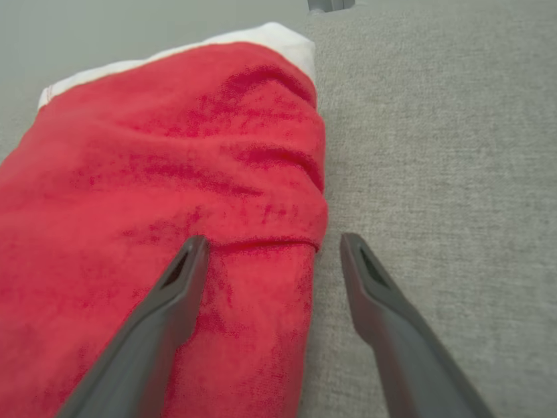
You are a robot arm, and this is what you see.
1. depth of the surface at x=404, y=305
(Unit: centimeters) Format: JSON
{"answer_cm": 8}
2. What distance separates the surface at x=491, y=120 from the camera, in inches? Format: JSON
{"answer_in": 6}
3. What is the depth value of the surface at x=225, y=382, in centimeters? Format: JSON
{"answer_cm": 8}
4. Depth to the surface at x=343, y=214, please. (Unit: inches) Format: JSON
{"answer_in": 5}
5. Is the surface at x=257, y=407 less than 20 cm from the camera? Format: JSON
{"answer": true}
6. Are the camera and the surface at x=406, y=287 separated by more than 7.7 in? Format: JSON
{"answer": false}
